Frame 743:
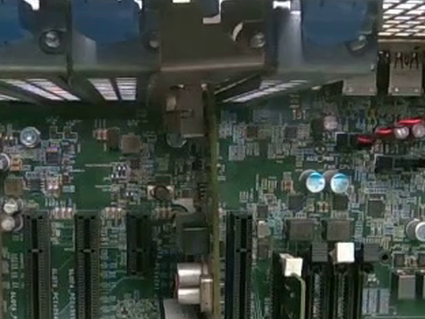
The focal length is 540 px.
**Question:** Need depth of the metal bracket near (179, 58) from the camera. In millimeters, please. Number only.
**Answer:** 109

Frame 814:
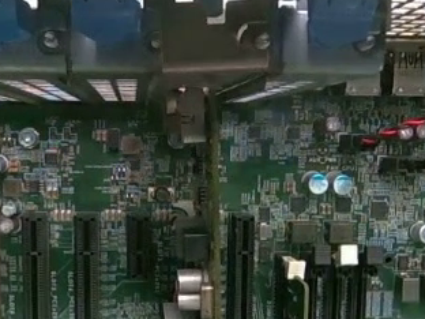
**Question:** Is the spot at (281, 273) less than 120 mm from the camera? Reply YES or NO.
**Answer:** NO

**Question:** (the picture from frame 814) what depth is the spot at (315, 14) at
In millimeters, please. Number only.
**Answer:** 97

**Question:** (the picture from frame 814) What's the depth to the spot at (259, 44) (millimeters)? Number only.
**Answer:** 107

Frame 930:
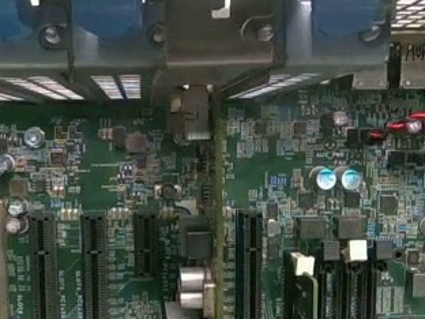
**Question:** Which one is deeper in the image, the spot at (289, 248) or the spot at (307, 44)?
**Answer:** spot at (289, 248)

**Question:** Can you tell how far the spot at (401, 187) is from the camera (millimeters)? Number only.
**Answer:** 227

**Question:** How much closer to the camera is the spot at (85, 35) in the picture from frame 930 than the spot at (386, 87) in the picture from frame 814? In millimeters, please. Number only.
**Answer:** 111

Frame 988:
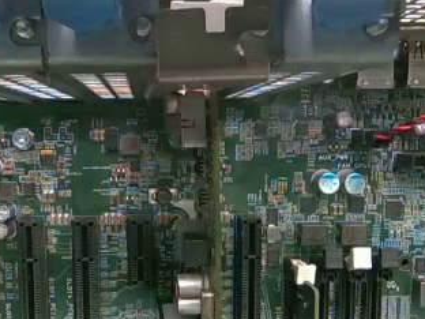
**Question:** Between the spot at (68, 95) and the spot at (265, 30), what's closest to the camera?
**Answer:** spot at (265, 30)

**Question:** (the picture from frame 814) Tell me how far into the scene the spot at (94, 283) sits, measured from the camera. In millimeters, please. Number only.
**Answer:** 213

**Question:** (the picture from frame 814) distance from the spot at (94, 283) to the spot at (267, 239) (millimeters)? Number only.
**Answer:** 73

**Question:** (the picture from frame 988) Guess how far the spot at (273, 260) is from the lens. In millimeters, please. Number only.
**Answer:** 211

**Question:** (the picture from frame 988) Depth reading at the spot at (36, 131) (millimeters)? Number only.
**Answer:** 199

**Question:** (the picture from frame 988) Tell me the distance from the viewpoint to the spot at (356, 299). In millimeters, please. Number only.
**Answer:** 213

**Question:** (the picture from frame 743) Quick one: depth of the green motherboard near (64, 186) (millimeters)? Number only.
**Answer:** 214

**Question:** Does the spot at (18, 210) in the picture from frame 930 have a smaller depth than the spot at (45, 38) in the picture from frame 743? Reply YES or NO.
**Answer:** NO

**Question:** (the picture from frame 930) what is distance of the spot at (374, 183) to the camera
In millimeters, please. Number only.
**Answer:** 226

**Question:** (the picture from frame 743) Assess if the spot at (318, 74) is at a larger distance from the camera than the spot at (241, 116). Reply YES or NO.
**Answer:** NO

